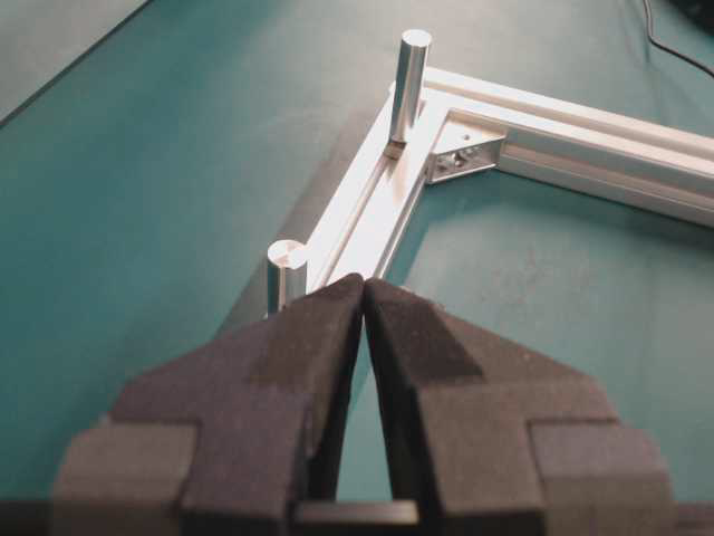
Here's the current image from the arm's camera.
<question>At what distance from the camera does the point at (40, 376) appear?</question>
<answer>0.262 metres.</answer>
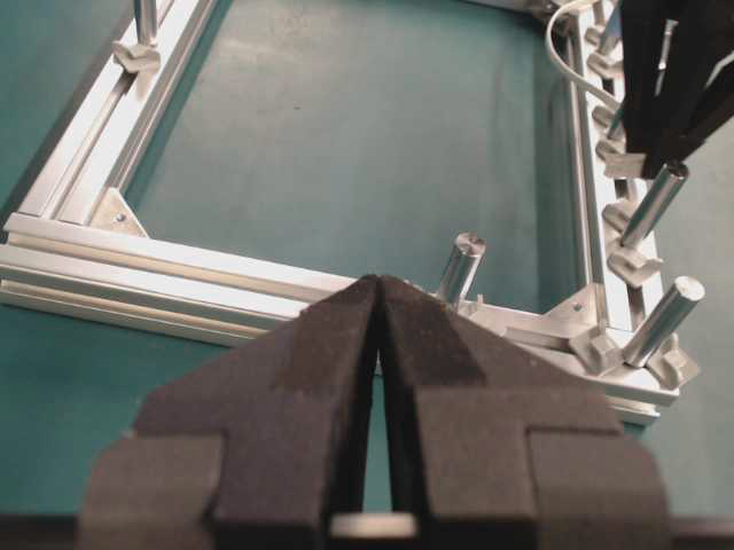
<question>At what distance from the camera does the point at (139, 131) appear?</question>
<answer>0.379 metres.</answer>
